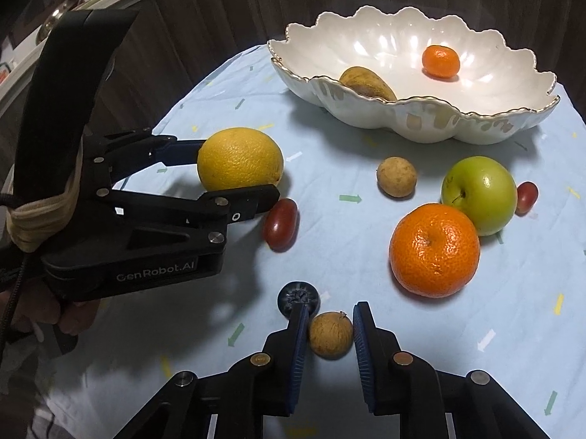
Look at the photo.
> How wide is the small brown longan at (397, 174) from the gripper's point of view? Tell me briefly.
2.6 cm
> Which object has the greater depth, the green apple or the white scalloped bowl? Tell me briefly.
The white scalloped bowl is further away.
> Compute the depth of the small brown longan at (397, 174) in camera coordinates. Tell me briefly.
The depth is 15.1 cm.
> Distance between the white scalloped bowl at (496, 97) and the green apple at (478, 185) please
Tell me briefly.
My estimate is 18.2 cm.
